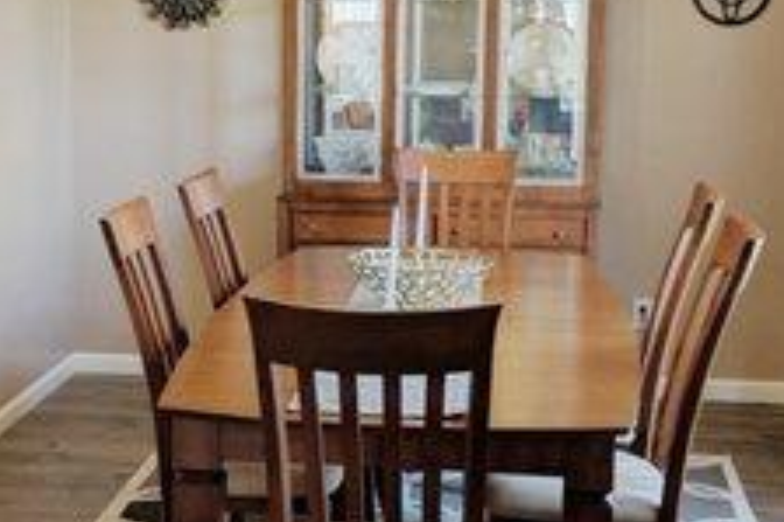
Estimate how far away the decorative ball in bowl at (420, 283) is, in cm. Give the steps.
Edge pixels: (352, 278), (487, 280)
True span ≈ 36.1 cm
Apparent span = √((487 - 352)² + (280 - 278)²) = 135 px
Focal length ≈ 1410 px
Distance = focal length × true span / apparent span = 1410 × 36.1 / 135 = 377.0 cm
